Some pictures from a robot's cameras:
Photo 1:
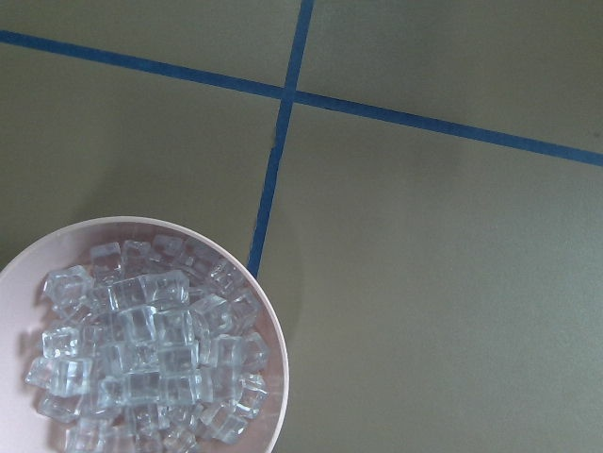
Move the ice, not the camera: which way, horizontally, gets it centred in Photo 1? right
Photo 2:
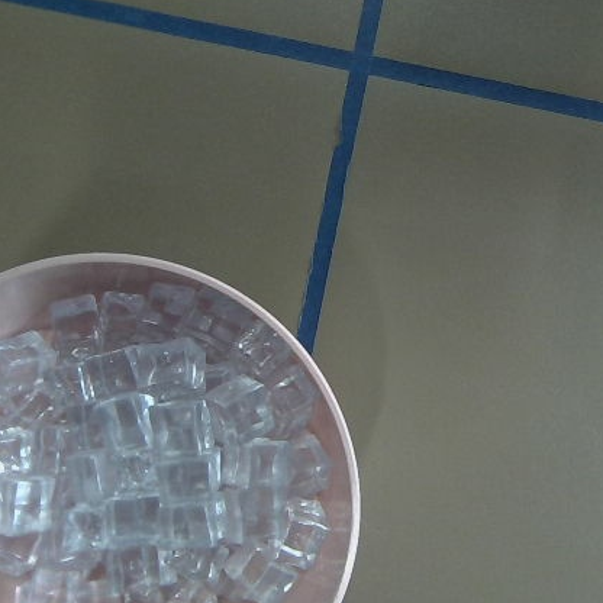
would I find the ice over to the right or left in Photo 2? left
